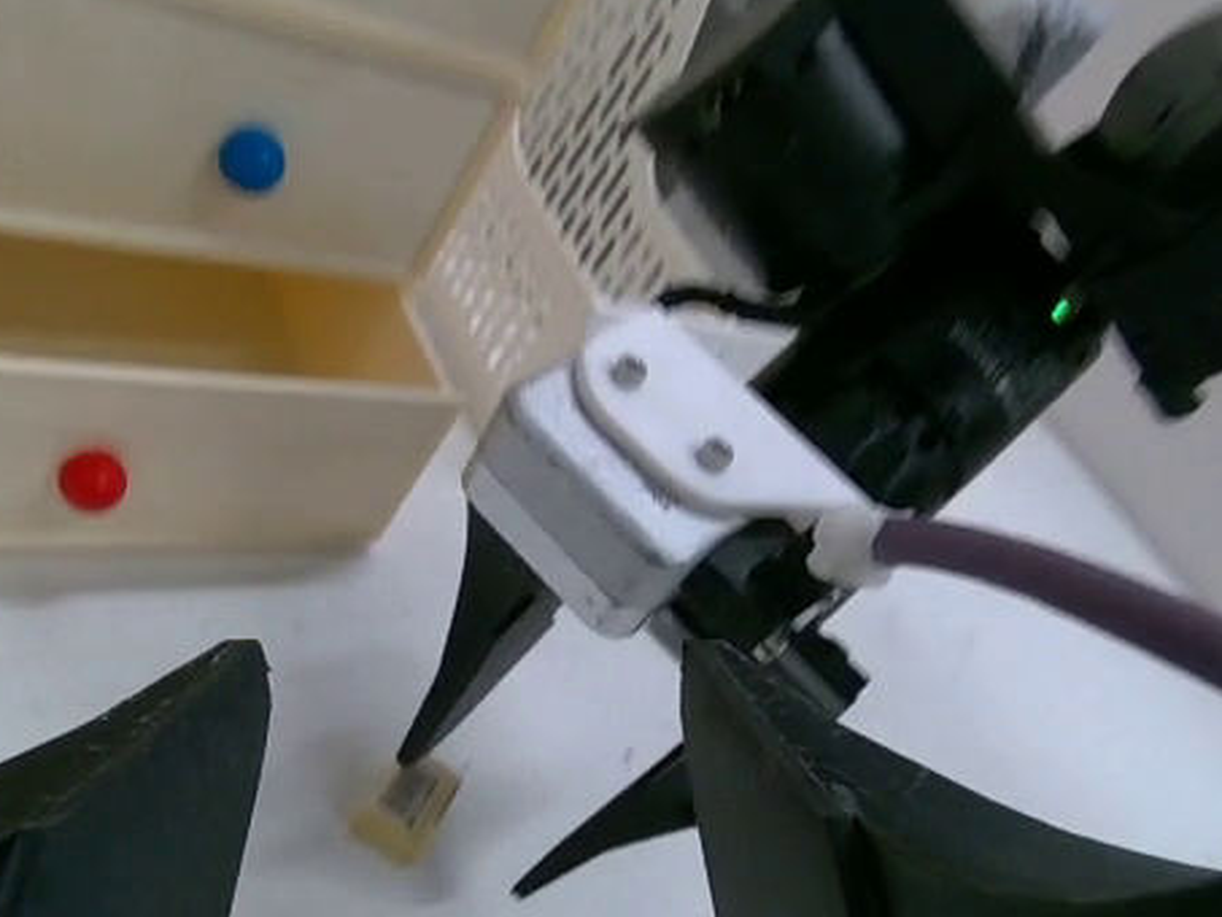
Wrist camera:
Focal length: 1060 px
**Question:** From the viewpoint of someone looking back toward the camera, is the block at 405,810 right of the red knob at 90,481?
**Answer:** no

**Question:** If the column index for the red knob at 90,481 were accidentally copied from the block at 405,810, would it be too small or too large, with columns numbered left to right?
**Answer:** too large

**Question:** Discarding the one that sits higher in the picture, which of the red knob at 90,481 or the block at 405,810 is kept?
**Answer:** the block

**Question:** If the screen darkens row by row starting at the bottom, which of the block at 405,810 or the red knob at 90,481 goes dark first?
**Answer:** the block

